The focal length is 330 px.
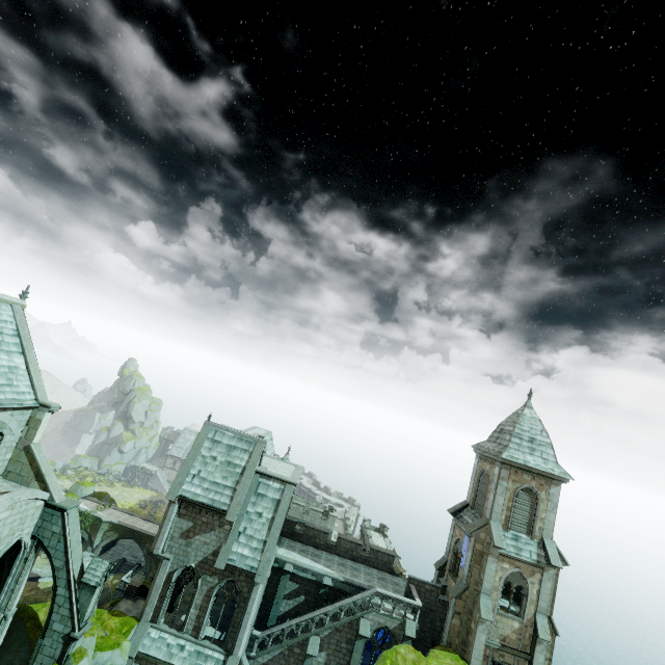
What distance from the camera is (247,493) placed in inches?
1061

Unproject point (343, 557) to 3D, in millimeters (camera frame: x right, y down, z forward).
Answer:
(1008, 20794, 30734)

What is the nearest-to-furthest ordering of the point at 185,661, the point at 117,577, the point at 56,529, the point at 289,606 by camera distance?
1. the point at 56,529
2. the point at 185,661
3. the point at 289,606
4. the point at 117,577

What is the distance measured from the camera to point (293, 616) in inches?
1048

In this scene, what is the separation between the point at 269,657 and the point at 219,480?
12797 mm

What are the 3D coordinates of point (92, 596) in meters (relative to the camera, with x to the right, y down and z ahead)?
(-14.19, 15.67, 19.70)

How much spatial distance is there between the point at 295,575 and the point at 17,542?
1898 centimetres

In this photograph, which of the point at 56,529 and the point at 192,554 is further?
the point at 192,554

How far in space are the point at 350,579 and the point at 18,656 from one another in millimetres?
21608

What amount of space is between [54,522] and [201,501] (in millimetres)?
8571

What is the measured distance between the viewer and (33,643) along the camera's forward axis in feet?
66.0

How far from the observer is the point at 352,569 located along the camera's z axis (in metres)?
29.1

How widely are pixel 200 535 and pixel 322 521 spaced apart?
2717 cm

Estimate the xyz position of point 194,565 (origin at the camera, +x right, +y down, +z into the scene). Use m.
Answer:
(-10.18, 17.25, 24.59)

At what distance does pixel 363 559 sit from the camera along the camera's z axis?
30.7m

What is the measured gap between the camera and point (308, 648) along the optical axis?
77.3 ft

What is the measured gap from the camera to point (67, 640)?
62.3ft

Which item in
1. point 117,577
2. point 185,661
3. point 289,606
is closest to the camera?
point 185,661

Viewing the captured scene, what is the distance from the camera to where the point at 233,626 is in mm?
23891

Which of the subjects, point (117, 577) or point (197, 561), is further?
point (117, 577)

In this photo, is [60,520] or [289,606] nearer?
[60,520]

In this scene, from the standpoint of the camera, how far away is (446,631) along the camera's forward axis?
25.1 meters

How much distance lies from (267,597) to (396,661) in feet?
37.2
